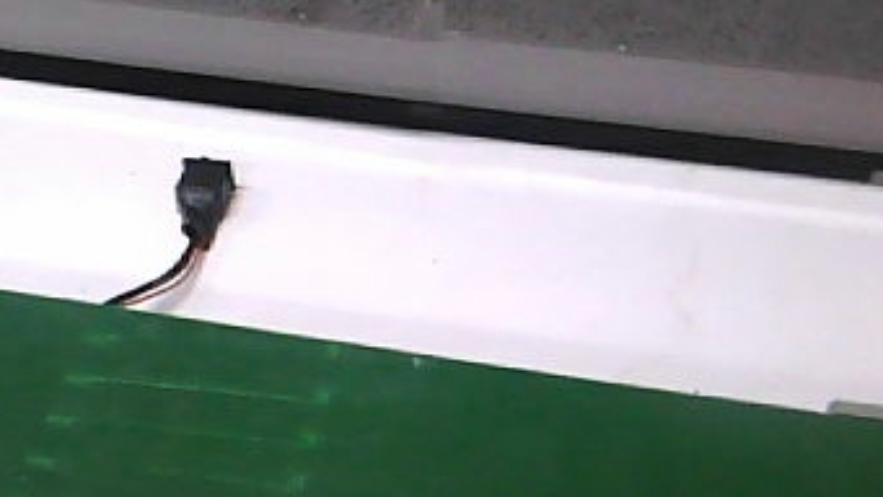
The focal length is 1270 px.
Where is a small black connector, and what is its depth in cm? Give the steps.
Pixel: (203, 185)
Endpoints: (205, 159), (205, 249)
Size in pixels = 249 - 159 = 90 px
Physical size: about 3.8 cm
Distance from the camera = focal length * physical size / size in pixels = 1270 * 3.8 / 90 = 53.6 cm
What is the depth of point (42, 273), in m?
0.50
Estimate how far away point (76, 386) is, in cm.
37.4
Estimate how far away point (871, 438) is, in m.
0.34
